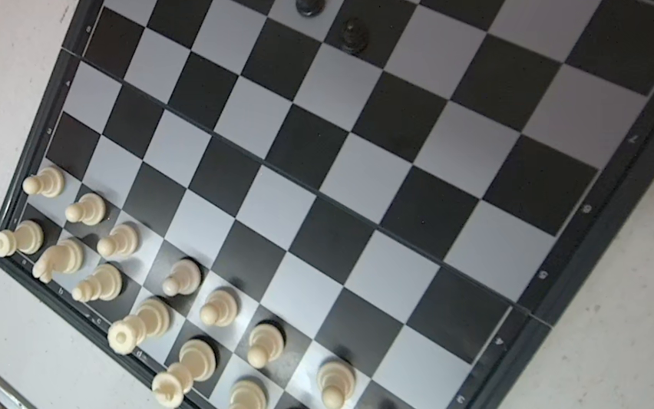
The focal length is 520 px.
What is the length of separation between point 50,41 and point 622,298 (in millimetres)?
294

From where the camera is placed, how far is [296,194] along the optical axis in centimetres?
24.0

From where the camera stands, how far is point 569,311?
10.09 inches

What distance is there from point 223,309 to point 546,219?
132mm

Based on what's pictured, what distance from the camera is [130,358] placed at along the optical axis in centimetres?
25.6

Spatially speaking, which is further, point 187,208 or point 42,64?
point 42,64

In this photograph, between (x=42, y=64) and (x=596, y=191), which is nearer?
(x=596, y=191)

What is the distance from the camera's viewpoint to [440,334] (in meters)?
0.241

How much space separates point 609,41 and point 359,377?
0.502ft

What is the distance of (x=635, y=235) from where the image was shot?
25.2cm

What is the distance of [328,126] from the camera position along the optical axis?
0.236m

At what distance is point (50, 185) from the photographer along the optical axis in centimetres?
24.5

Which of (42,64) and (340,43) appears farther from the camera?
(42,64)

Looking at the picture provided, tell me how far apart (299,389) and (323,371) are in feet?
0.056

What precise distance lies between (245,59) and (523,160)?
11.7 cm

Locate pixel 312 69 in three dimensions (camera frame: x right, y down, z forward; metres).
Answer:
(-0.008, -0.056, 0.235)

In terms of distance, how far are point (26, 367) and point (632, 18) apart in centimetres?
33.4

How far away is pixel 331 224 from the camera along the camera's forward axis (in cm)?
24.0

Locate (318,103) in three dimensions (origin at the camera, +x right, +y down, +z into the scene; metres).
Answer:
(-0.006, -0.041, 0.236)

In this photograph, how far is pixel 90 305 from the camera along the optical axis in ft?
0.843

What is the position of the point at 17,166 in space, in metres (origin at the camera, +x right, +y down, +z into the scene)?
(-0.171, -0.019, 0.252)
